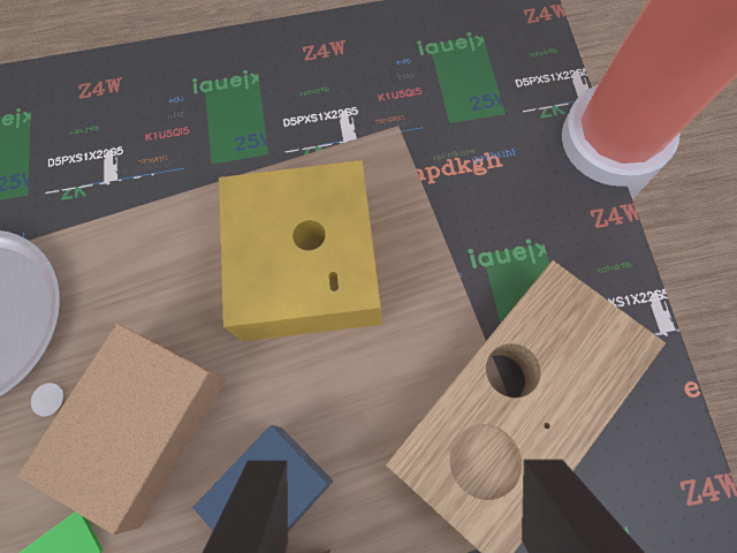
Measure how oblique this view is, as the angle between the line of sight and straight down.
18 degrees.
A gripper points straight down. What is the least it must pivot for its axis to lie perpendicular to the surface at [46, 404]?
0 degrees.
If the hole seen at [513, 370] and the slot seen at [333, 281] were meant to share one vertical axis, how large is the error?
0.14 meters.
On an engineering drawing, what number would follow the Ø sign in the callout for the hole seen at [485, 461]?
0.05 meters.
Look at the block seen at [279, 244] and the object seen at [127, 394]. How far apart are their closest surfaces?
0.03 meters.
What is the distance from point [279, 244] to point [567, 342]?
0.21 meters.
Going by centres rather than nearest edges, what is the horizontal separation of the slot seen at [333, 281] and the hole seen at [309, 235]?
0.04 meters.
